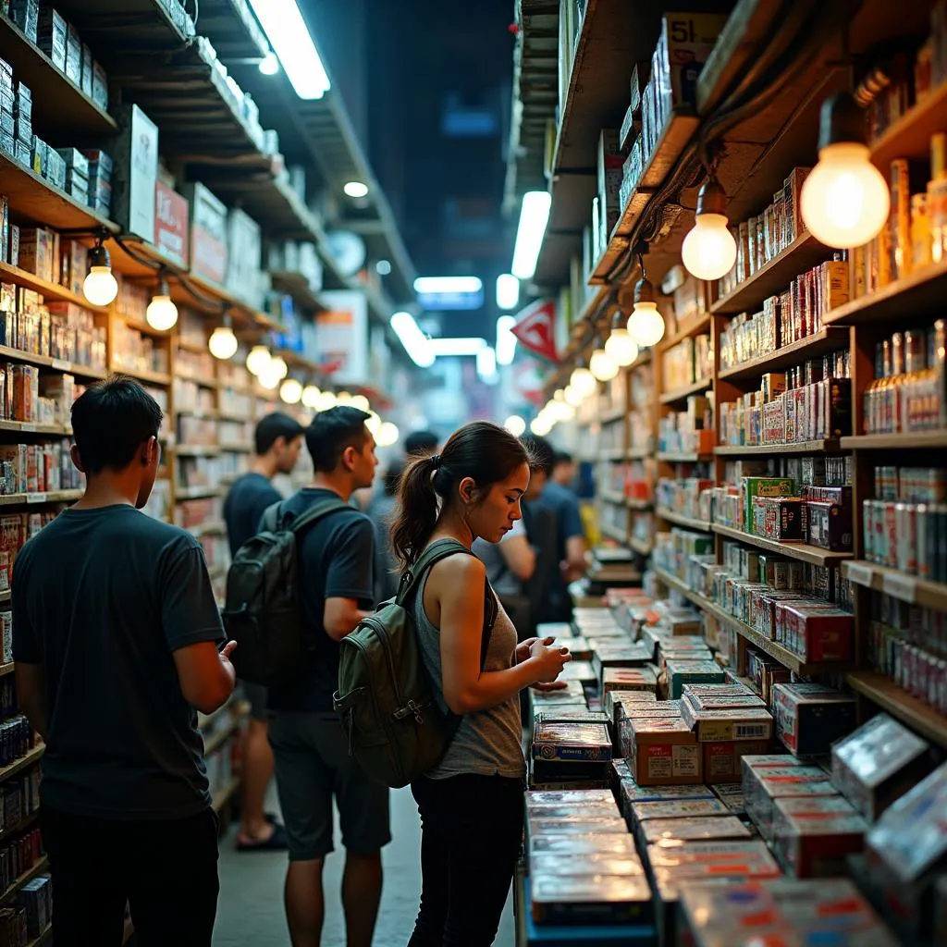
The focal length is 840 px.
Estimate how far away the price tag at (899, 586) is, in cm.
200.4
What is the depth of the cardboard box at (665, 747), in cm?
268.2
